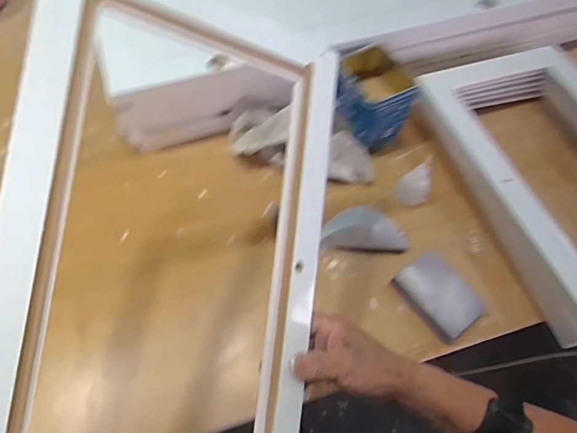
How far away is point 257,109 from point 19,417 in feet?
1.699

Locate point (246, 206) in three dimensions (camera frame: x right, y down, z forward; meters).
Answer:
(-0.060, -0.013, 0.580)

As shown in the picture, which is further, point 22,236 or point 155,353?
point 155,353

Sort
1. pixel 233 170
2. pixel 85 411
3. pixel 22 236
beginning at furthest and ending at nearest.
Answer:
pixel 233 170 > pixel 85 411 > pixel 22 236

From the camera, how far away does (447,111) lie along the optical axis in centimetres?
63.0

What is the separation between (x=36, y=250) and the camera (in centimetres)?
26.1

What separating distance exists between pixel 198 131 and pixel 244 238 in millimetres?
207

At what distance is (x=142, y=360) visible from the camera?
0.480m

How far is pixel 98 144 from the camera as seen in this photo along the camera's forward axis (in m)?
0.607

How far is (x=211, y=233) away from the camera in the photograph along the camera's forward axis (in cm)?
56.9

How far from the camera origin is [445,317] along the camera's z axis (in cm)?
52.2

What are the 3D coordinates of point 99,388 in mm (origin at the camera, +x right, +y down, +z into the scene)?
(-211, 192, 449)

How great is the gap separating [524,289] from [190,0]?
1.002m

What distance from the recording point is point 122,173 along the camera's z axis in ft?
1.963

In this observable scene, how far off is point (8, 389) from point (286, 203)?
0.248 metres

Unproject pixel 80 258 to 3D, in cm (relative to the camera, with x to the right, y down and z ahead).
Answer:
(-27.3, 5.4, 52.5)

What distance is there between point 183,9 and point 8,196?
0.978 m

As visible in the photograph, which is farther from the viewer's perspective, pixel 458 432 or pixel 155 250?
pixel 155 250

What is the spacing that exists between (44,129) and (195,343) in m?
0.317

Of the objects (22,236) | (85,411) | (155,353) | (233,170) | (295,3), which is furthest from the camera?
(295,3)

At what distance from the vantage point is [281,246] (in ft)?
1.218

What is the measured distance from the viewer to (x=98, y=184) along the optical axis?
575 millimetres
